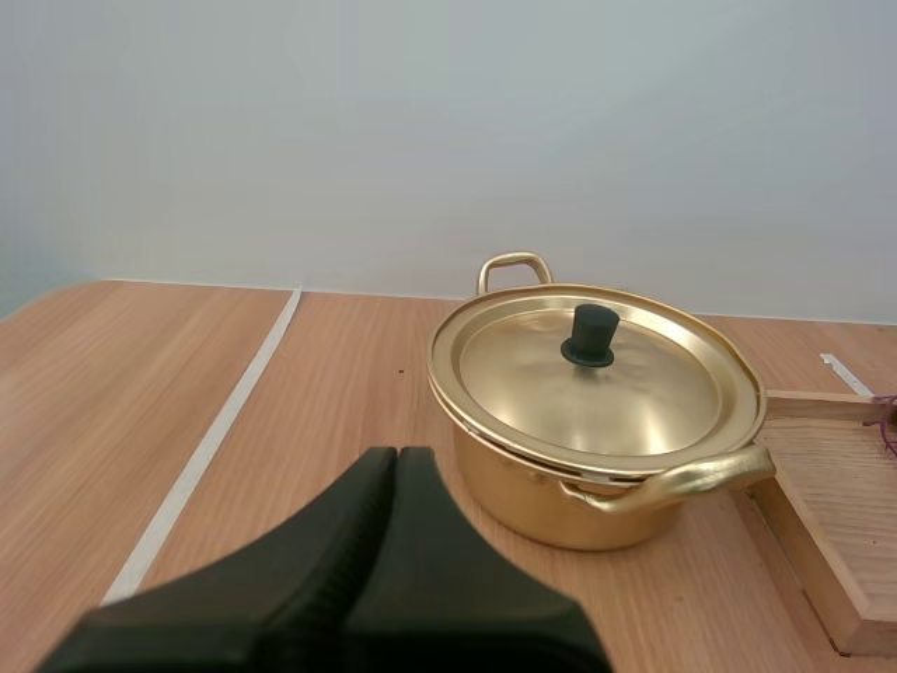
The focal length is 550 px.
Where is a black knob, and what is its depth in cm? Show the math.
Pixel: (586, 349)
Opposite edges: (585, 364), (594, 305)
Size in pixels = sqrt((594 - 585)**2 + (364 - 305)**2) = 60 px
Actual size ~ 3.0 cm
Distance from the camera = focal length * actual size / size in pixels = 550 * 3.0 / 60 = 27.5 cm
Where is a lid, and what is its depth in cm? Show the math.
Pixel: (586, 379)
Opposite edges: (441, 324), (751, 440)
Size in pixels = sqrt((751 - 441)**2 + (440 - 324)**2) = 331 px
Actual size ~ 16.5 cm
Distance from the camera = focal length * actual size / size in pixels = 550 * 16.5 / 331 = 27.4 cm
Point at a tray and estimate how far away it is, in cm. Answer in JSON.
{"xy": [827, 505], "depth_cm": 29.1}
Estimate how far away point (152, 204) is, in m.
0.456
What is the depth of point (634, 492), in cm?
21.2
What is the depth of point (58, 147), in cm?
43.3
